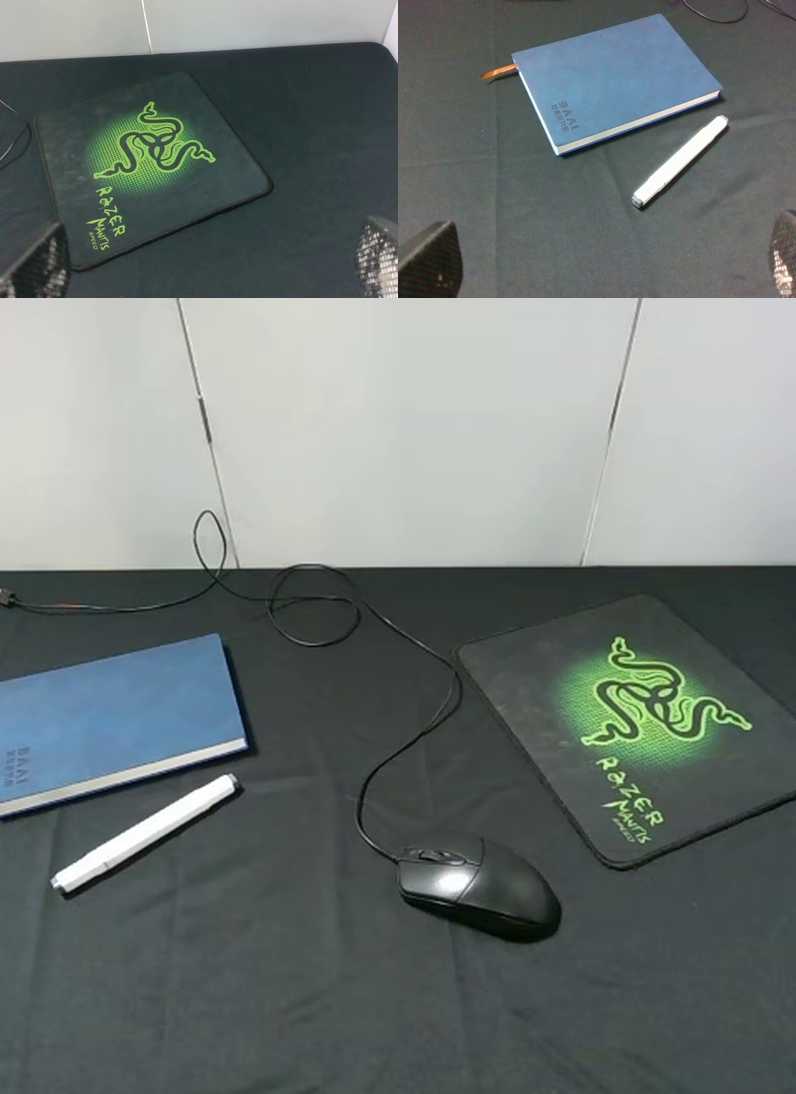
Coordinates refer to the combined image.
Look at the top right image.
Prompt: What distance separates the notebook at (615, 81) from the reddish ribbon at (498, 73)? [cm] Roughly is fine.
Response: I'd say 14 centimeters.

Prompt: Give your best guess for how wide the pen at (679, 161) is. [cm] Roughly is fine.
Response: Close to 2 centimeters.

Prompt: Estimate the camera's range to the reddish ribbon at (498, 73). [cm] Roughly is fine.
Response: It's roughly 45 centimeters from the lens.

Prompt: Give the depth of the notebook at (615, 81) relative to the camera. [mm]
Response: It's roughly 437 millimeters from the lens.

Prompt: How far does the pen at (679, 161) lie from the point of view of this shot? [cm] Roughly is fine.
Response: I'd say 39 centimeters.

